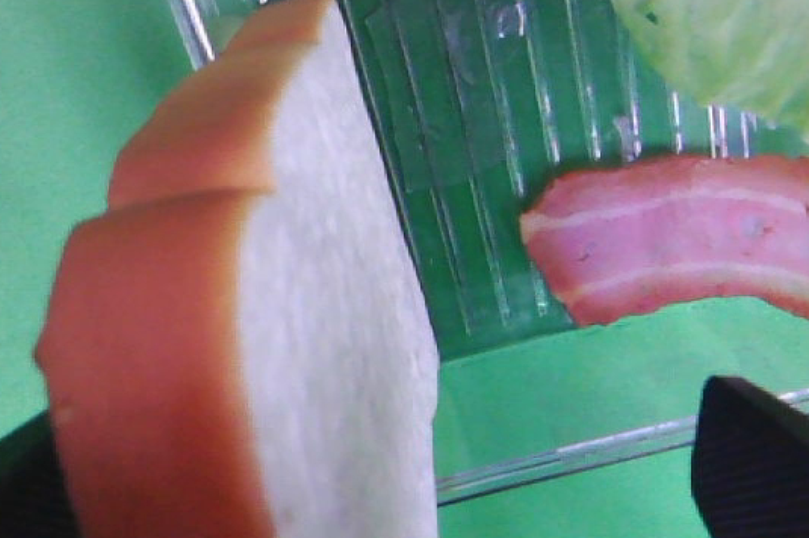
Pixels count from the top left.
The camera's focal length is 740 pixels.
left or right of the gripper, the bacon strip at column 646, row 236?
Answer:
right
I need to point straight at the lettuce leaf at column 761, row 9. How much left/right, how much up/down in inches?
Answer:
3.0 inches right / 2.4 inches up
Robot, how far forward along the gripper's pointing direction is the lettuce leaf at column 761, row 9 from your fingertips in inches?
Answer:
2.7 inches
